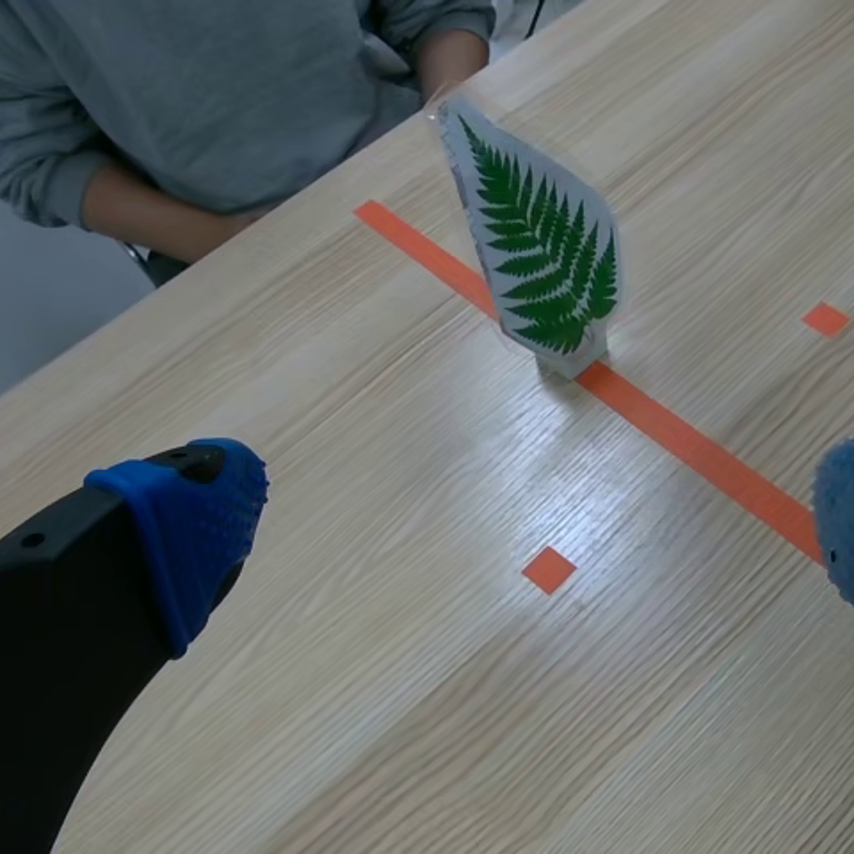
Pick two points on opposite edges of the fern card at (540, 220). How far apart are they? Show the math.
Actual span: about 13.5 cm
Edges: (513, 135), (587, 365)
Span in pixels = sqrt((587 - 513)^2 + (365 - 135)^2) = 242 px
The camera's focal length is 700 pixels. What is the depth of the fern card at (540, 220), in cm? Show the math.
Depth = focal length * actual span / span in pixels = 700 * 13.5 / 242 = 39.0 cm
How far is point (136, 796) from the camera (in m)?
0.337
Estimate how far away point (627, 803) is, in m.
0.291
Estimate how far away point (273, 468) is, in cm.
42.8
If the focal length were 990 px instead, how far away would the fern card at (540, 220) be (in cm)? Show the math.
Depth = focal length * actual span / span in pixels = 990 * 13.5 / 242 = 55.2 cm
